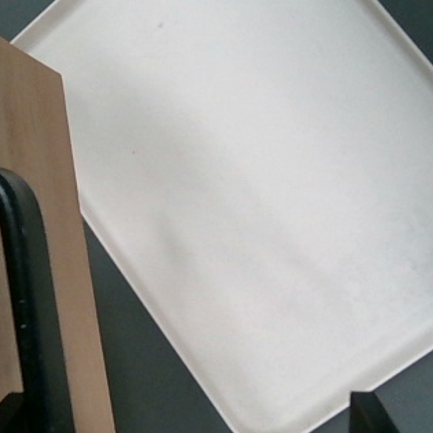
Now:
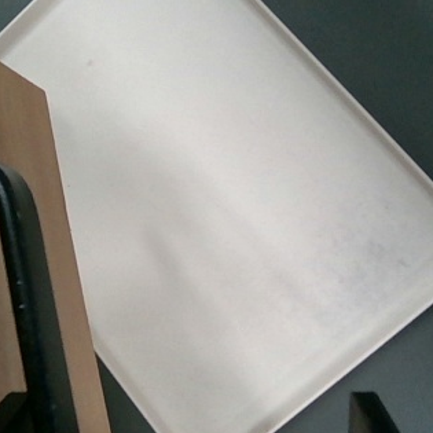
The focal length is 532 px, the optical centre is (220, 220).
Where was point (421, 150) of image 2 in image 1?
out of view
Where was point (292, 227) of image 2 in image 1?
[366, 209]
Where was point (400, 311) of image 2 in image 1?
out of view
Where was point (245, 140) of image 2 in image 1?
[322, 116]
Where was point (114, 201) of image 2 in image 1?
[181, 171]
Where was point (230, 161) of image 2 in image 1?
[305, 136]
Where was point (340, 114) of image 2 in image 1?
[425, 94]
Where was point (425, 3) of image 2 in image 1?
out of view
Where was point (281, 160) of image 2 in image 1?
[359, 138]
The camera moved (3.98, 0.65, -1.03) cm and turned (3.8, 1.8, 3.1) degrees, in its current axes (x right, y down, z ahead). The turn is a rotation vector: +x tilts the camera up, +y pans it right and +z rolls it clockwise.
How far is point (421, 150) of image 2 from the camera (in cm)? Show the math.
Same point in image 1: out of view, so can't triangulate
Depth ≈ 38.0 cm
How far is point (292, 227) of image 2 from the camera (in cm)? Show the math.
Same point in image 1: (366, 209)
Lens distortion: small
Corrected for the turn = (366, 209) rotated by (-3.8, -1.8, -3.1) degrees = (348, 237)
Disparity in x = 348 − 292 = 56 px
Pixels from centre = 348 − 220 = 128 px
Depth = (focal length × move right − pixels from centre × move ahead) / disparity = (532 × 3.98 − 128 × (-1.03)) / 56 = (2117.36 − (-131.84)) / 56 = 2249.2 / 56 = 40.2 cm
